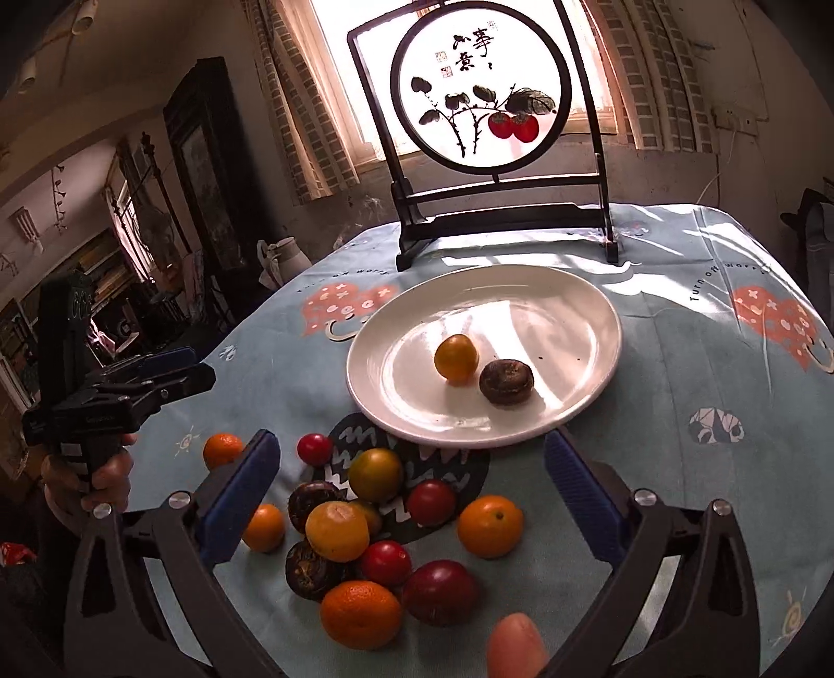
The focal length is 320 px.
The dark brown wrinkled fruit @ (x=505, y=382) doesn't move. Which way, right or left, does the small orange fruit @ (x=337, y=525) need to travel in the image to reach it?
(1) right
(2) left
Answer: 1
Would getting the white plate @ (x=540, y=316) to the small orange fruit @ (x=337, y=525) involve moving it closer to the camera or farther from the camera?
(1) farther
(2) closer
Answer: 2
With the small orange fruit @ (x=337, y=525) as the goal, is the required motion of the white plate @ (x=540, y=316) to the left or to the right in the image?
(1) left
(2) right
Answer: 1
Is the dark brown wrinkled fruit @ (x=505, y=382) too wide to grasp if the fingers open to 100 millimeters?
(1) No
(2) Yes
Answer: 1
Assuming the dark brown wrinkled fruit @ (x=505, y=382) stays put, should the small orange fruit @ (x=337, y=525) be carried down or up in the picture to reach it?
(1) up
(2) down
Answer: 1
